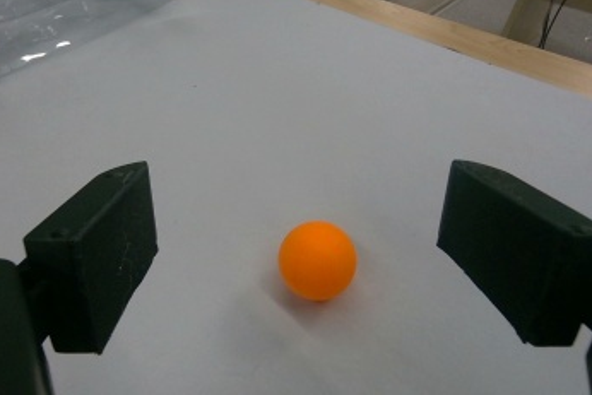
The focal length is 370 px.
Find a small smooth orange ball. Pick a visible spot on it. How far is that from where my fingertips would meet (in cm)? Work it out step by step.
Where the fingertips would meet: pixel (300, 211), depth ≈ 11.2 cm
Small smooth orange ball: pixel (319, 260), depth ≈ 17.8 cm
Ahead = object depth − fingertip depth = 17.8 − 11.2 = 6.6 cm
Right of the fingertips ≈ 1.4 cm
Down from the fingertips ≈ 2.8 cm
Distance = √(ahead² + right² + down²) = √(6.6² + 1.4² + 2.8²) = 7.3 cm
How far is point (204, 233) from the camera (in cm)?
22.8
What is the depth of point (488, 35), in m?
0.408
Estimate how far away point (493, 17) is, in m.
1.449
